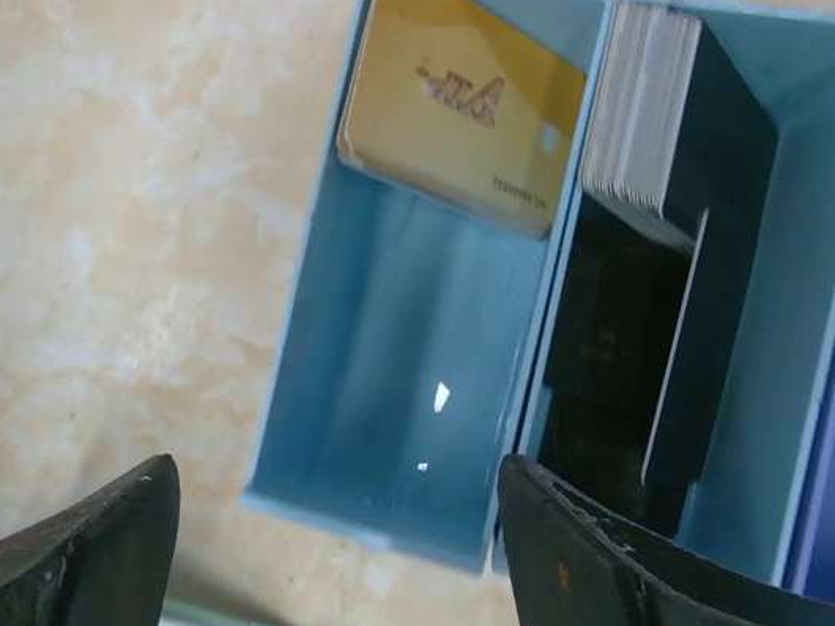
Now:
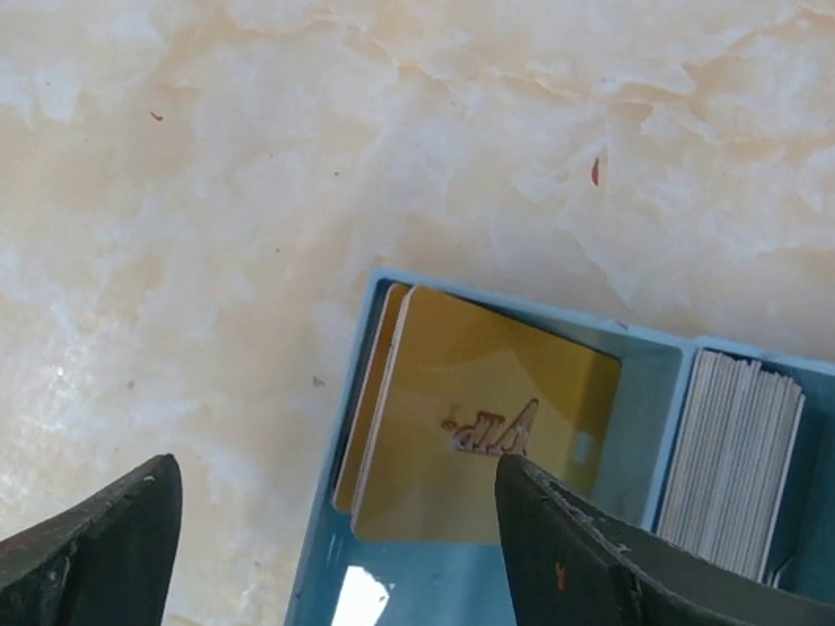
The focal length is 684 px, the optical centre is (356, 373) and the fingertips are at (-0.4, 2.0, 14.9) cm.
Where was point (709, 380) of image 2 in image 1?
[625, 25]
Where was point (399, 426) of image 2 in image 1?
[378, 66]
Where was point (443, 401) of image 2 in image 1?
[416, 52]
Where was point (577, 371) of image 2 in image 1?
[540, 69]
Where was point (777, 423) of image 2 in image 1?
[680, 49]
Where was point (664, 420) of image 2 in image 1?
[592, 65]
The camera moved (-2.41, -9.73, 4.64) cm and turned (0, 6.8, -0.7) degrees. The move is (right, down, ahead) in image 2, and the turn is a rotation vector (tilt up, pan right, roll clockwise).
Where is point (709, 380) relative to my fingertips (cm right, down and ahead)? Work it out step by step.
Match in image 1: (625, 25)
Lens distortion: small
Corrected for the turn = (625, 25) rotated by (0, -6.8, 0.7) degrees = (539, 41)
Disparity in y = 41 - 380 = -339 px
Pixels from centre = 41 - 373 = -332 px
Depth = (focal length * move down - pixels from centre * move ahead) / disparity = (684 * (-9.73) - (-332) * 4.64) / (-339) = (-6655.32 - (-1540.48)) / (-339) = -5114.84 / (-339) = 15.1 cm
Right of the camera = (x - centre x) * depth / focal length = (709 - 356) * 15.1 / 684 = 7.8 cm
Down from the camera = (y - centre y) * depth / focal length = (380 - 373) * 15.1 / 684 = 0.2 cm
From the fingertips = (right, down, depth) - fingertips = (7.8, 0.2, 15.1) - (-0.4, 2.0, 14.9) = (8.2, -1.8, 0.2) cm
Would the fingertips close on that exact spot? no
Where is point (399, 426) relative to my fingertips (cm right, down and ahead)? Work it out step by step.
Match in image 1: (378, 66)
Lens distortion: small
Corrected for the turn = (378, 66) rotated by (0, -6.8, 0.7) degrees = (300, 65)
Disparity in y = 65 - 426 = -361 px
Pixels from centre = 65 - 373 = -308 px
Depth = (focal length * move down - pixels from centre * move ahead) / disparity = (684 * (-9.73) - (-308) * 4.64) / (-361) = (-6655.32 - (-1429.12)) / (-361) = -5226.2 / (-361) = 14.5 cm
Right of the camera = (x - centre x) * depth / focal length = (399 - 356) * 14.5 / 684 = 0.9 cm
Down from the camera = (y - centre y) * depth / focal length = (426 - 373) * 14.5 / 684 = 1.1 cm
From the fingertips = (right, down, depth) - fingertips = (0.9, 1.1, 14.5) - (-0.4, 2.0, 14.9) = (1.3, -0.9, -0.4) cm
Would the fingertips close on that exact spot? yes
